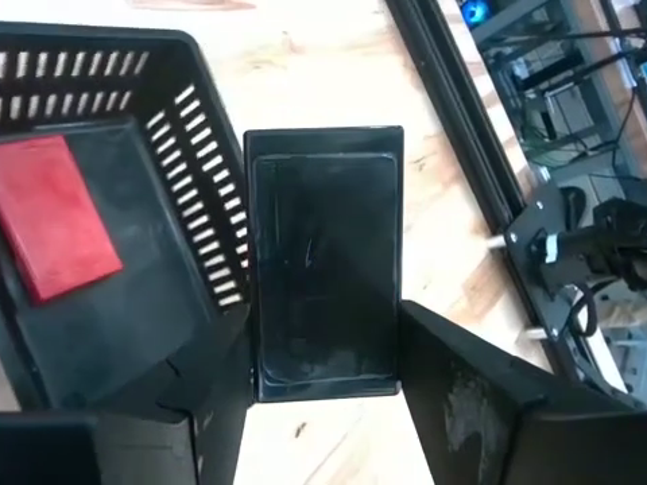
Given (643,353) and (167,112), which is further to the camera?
(643,353)

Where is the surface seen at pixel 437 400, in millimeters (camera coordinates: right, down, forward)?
(21, 29, 82)

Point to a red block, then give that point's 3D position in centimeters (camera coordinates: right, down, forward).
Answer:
[42,214], at (-10.8, -1.1, 15.8)

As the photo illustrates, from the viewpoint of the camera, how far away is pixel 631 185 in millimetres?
1625

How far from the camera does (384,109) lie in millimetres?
396

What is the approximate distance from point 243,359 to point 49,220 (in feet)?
0.399

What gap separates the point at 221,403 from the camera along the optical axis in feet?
0.231

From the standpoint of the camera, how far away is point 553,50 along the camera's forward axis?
8.073ft

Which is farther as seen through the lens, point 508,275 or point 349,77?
point 508,275

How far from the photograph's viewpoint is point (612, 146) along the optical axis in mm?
1619

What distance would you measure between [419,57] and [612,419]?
1.543 ft

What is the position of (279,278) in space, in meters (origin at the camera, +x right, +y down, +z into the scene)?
(-0.010, 0.008, 0.095)

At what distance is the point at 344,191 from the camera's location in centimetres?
9.4

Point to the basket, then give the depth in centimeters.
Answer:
(55,81), 16.6 centimeters

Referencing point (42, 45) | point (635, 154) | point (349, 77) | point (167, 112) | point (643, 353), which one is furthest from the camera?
point (643, 353)

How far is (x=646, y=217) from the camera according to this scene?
0.411m

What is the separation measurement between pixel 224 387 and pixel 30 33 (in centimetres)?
14.7

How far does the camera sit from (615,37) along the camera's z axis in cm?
143.6

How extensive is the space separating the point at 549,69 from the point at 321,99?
8.618 ft
